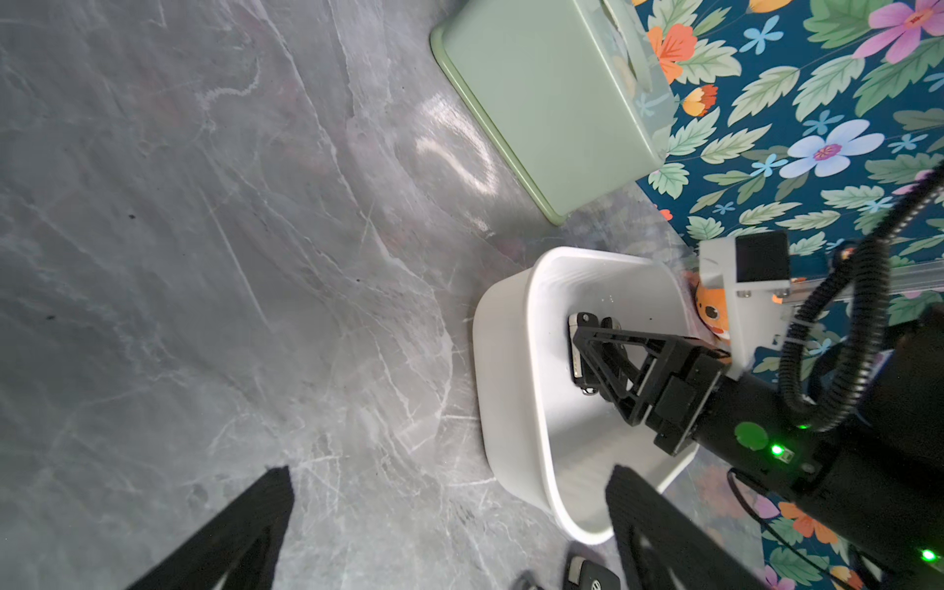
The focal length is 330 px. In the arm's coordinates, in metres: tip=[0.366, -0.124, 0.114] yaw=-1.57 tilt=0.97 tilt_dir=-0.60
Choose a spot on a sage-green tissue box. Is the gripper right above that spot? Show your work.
Sage-green tissue box: at (551, 103)
Going straight down, the gripper lands at: (336, 447)
Error right in the image ≈ 0.116 m
Error up in the image ≈ 0.222 m
Image right, in the arm's axes = (cos(yaw), sin(yaw)) = (cos(-1.57), sin(-1.57)) = (0.001, -1.000)
Image up, in the arm's axes = (-sin(yaw), cos(yaw)) = (1.000, 0.001)
Move = error right × image right + error up × image up = 0.116 × (0.001, -1.000) + 0.222 × (1.000, 0.001) = (0.222, -0.116) m
Goal = tip + move = (0.366, -0.124) + (0.222, -0.116) = (0.588, -0.240) m
Distance to move = √(0.222² + (-0.116)²) = 0.250 m
Lined up (within 0.02 m)? 0.250 ≥ 0.02, so no
